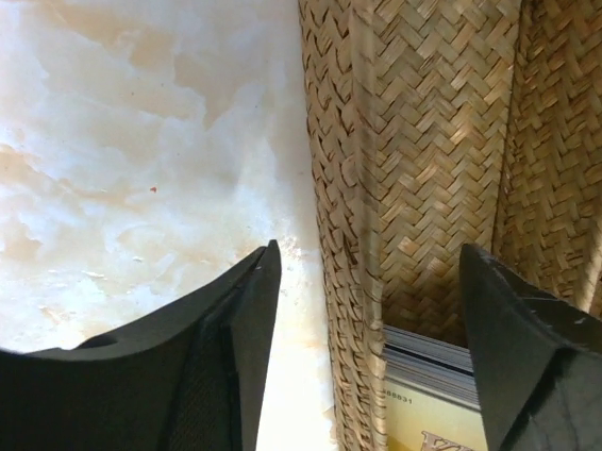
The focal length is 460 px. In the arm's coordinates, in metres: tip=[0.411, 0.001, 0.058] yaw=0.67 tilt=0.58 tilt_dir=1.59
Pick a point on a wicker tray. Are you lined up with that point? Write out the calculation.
Wicker tray: pixel (559, 104)
Spot straight below the gripper: (369, 255)
Error right in the picture: about 0.073 m
Error up in the picture: about 0.043 m
Picture right, in the arm's axes = (cos(yaw), sin(yaw)) = (cos(0.67), sin(0.67)) = (0.784, 0.621)
Picture up, in the arm's axes = (-sin(yaw), cos(yaw)) = (-0.621, 0.784)
Move = error right * picture right + error up * picture up = 0.073 * (0.784, 0.621) + 0.043 * (-0.621, 0.784) = (0.031, 0.079) m
New position = tip + move = (0.411, 0.001) + (0.031, 0.079) = (0.442, 0.080) m
Distance to move = sqrt(0.031^2 + 0.079^2) = 0.085 m
Lined up (within 0.02 m)? 0.085 >= 0.02, so no
